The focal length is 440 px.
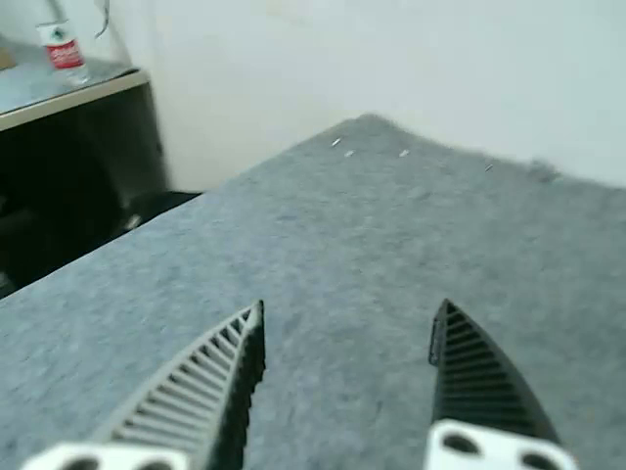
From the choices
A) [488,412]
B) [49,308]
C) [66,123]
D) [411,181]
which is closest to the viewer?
[488,412]

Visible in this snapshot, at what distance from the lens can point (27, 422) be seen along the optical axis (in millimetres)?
262

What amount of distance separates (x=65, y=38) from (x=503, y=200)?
93.3 centimetres

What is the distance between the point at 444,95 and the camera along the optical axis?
519mm

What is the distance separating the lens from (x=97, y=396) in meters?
0.274

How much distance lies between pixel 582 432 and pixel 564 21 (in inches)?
13.72

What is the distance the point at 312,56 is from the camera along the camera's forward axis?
0.628 m

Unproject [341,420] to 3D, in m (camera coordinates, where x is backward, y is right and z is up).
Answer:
(-0.253, 0.022, -0.106)

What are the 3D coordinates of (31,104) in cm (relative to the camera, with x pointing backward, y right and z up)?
(-91.1, -55.4, 26.4)

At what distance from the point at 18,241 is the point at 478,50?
3.574 ft

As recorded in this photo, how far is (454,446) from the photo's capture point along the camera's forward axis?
2.77 inches

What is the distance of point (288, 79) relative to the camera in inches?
26.90

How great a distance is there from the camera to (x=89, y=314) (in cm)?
32.9

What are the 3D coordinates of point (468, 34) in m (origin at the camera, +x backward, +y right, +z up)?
(-0.468, 0.173, 0.208)

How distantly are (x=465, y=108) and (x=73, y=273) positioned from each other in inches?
17.18

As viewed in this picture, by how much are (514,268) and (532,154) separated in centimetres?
18.6

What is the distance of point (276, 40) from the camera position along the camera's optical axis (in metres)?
0.661

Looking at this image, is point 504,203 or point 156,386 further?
point 504,203

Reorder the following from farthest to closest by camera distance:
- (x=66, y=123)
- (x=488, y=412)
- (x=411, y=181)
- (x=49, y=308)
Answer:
(x=66, y=123) → (x=411, y=181) → (x=49, y=308) → (x=488, y=412)

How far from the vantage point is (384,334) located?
30.5 cm

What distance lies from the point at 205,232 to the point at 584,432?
0.313 m

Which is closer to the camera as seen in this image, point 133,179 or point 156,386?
point 156,386
